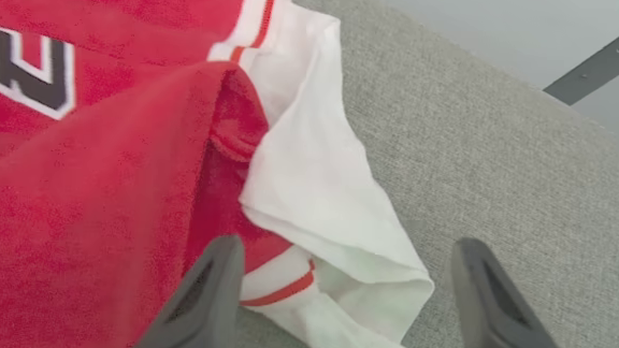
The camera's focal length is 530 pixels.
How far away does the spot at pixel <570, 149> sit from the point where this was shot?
27 cm
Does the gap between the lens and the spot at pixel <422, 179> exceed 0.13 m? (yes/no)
Yes
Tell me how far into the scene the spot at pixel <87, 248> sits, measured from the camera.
13 cm
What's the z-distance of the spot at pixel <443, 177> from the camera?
24 cm
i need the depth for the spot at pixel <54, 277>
13 cm
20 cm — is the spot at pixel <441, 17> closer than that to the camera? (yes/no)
No
